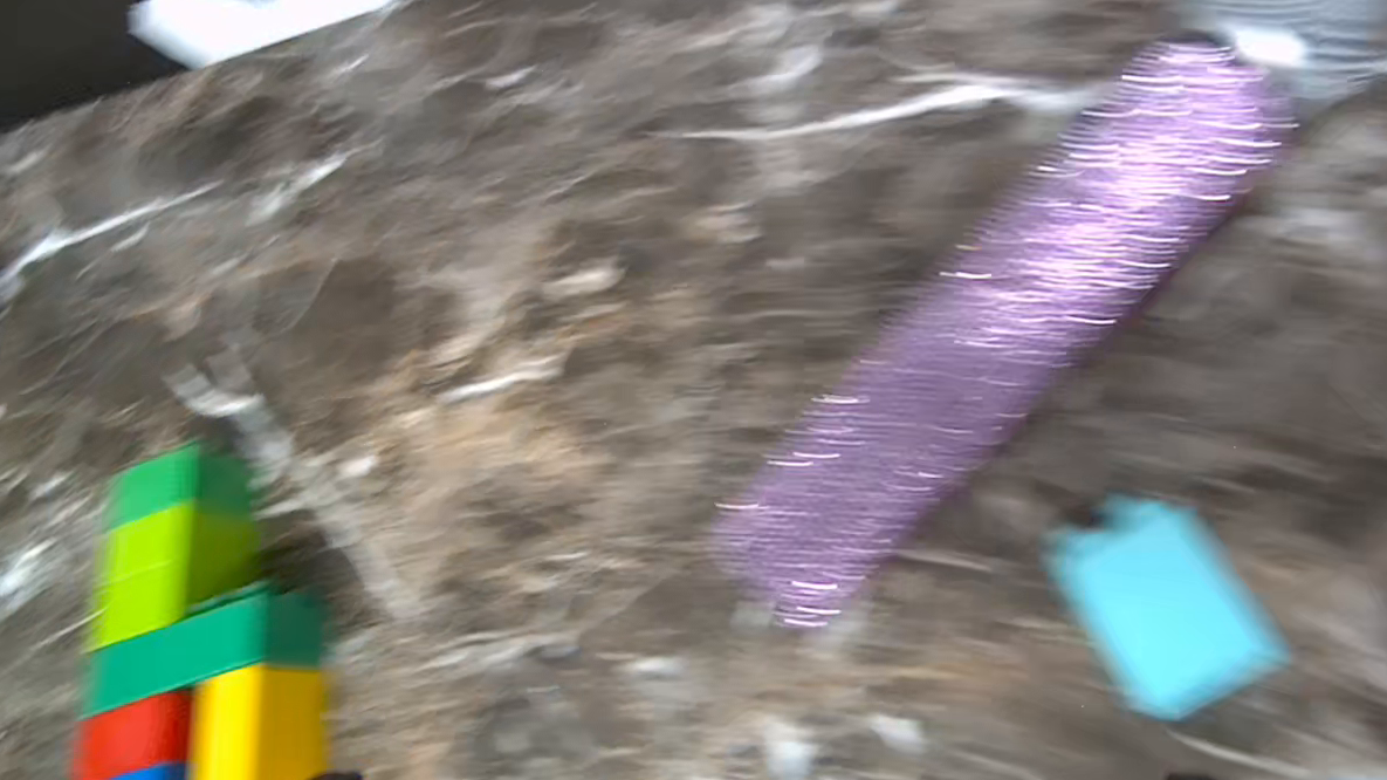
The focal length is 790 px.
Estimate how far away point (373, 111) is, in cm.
35.9
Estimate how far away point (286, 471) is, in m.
0.30
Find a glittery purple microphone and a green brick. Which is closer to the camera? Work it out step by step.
Glittery purple microphone: pixel (1160, 154), depth ≈ 20.4 cm
Green brick: pixel (255, 627), depth ≈ 24.2 cm
Depths: 20.4 < 24.2
Closer to the camera: glittery purple microphone
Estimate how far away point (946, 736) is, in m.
0.21
